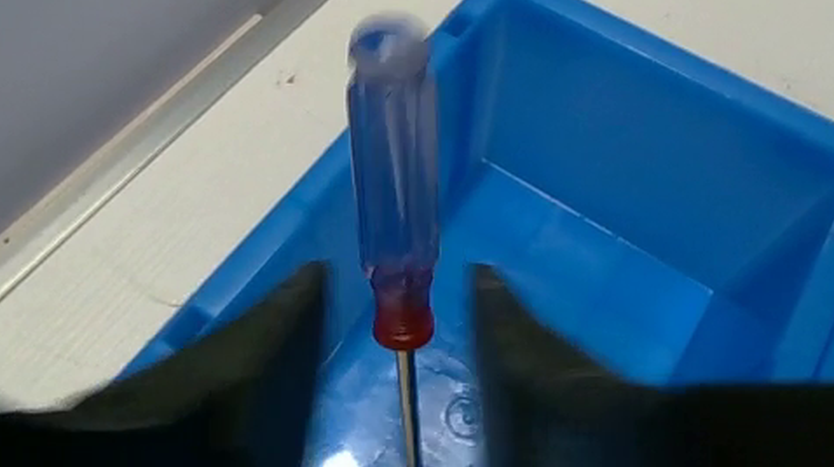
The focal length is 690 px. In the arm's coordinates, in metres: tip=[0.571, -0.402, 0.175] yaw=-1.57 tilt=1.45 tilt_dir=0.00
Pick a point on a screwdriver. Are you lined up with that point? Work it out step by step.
Screwdriver: at (393, 196)
Where the gripper would land if it went straight down: (396, 278)
Error right in the image ≈ -0.001 m
Error up in the image ≈ 0.000 m
Image right, in the arm's axes = (cos(yaw), sin(yaw)) = (cos(-1.57), sin(-1.57)) = (0.001, -1.000)
Image up, in the arm's axes = (-sin(yaw), cos(yaw)) = (1.000, 0.001)
Move = error right · image right + error up · image up = -0.001 · (0.001, -1.000) + 0.000 · (1.000, 0.001) = (0.000, 0.001) m
New position = tip + move = (0.571, -0.402) + (0.000, 0.001) = (0.571, -0.401) m
Length of the move = √(0.000² + 0.001²) = 0.001 m
Lined up (within 0.02 m)? 0.001 < 0.02, so yes
